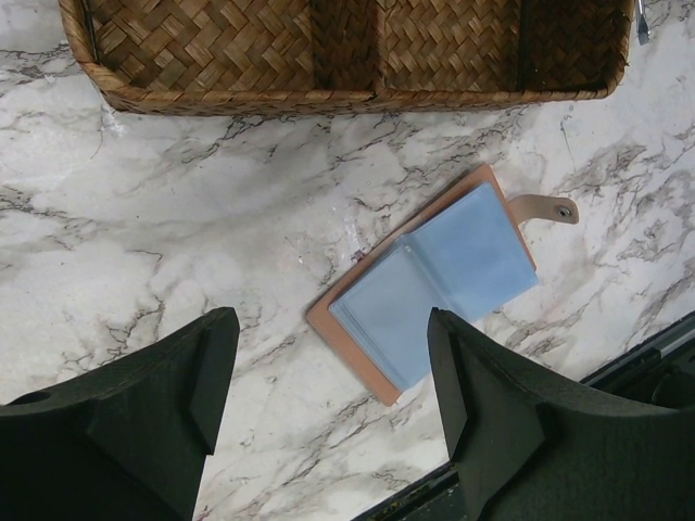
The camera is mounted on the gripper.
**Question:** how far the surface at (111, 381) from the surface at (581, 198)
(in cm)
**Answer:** 37.5cm.

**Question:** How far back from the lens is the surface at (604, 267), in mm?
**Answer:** 394mm.

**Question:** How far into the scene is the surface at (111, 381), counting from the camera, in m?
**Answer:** 0.084m.

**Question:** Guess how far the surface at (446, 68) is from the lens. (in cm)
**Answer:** 27.2cm.

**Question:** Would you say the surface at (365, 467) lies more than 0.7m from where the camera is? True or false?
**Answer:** False.

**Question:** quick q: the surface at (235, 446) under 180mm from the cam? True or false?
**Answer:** False.

